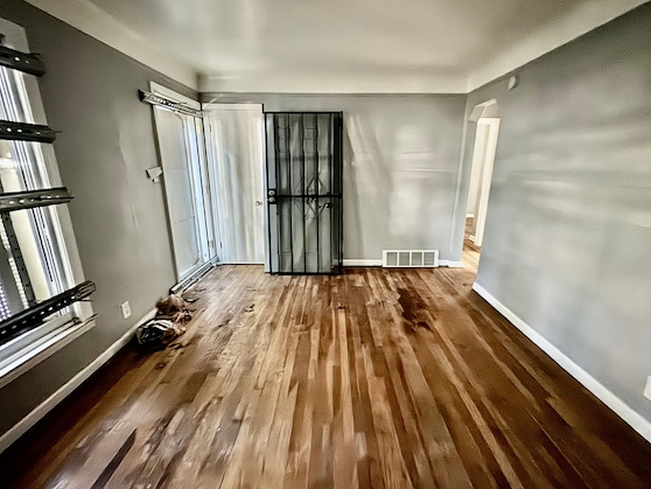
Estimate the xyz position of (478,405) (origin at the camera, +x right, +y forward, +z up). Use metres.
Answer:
(0.97, 1.94, -1.01)

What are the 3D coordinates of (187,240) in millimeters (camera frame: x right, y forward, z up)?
(-1682, 3921, 36)

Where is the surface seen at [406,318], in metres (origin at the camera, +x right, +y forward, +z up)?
(0.80, 3.07, -0.73)

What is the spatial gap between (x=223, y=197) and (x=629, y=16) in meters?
4.16

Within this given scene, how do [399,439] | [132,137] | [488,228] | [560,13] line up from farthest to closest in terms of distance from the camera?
[488,228] → [132,137] → [560,13] → [399,439]

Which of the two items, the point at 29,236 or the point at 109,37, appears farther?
the point at 109,37

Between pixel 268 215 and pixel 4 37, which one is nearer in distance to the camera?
pixel 4 37

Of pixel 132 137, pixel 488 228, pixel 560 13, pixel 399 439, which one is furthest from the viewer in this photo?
pixel 488 228

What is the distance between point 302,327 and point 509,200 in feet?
7.69

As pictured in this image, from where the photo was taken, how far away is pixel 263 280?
4099 mm

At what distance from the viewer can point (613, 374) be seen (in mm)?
1875

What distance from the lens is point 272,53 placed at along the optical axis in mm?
3147

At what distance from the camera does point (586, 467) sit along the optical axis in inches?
59.9

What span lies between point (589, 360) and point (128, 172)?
3.74m

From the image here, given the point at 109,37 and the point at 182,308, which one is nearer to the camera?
the point at 109,37

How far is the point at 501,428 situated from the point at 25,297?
285cm

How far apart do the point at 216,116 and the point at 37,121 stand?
2514 mm

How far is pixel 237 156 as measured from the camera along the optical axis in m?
4.30

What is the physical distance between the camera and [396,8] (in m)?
2.16

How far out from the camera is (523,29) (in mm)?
2453

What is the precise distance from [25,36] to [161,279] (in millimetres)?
2056

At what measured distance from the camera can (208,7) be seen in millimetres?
2189

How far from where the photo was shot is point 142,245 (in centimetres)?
288
